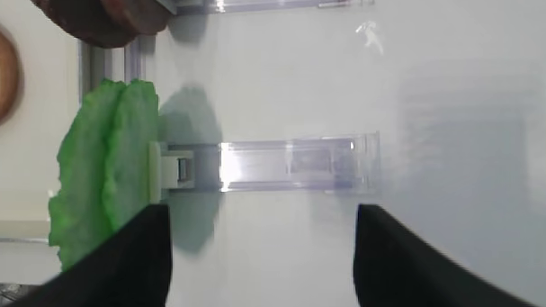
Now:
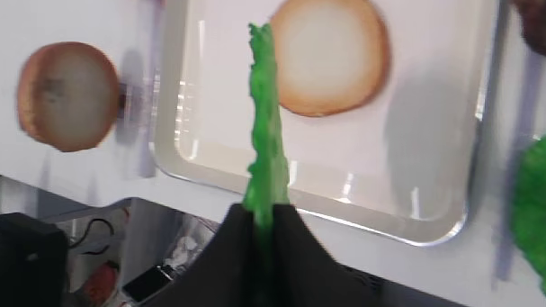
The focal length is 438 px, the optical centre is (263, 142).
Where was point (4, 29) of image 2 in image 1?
out of view
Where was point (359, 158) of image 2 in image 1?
[8, 172]
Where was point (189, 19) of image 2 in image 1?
out of view
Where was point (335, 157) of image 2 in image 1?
out of view
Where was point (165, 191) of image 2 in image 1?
out of view
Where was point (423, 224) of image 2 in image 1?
hidden
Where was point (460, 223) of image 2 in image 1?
hidden
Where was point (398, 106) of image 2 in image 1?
[32, 117]
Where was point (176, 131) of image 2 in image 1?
out of view
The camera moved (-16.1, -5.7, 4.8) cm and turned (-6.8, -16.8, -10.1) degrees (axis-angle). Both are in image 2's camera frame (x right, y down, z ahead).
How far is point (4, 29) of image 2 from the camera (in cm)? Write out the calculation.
In image 1: out of view, so can't triangulate
Depth ≈ 50.9 cm
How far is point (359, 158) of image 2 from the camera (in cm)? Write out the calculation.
In image 1: (8, 172)
Lens distortion: small
With the camera's turn undone = (8, 172) rotated by (6.8, 16.8, 10.1) degrees = (161, 90)
Parallax in x = 161 - 359 = -198 px
Pixels from centre = 161 - 263 = -102 px
Depth = (focal length · move right - pixels from centre · move ahead) / parallax = (438 · (-16.1) - (-102) · 4.8) / (-198) = (-7051.8 - (-489.6)) / (-198) = -6562.2 / (-198) = 33.1 cm
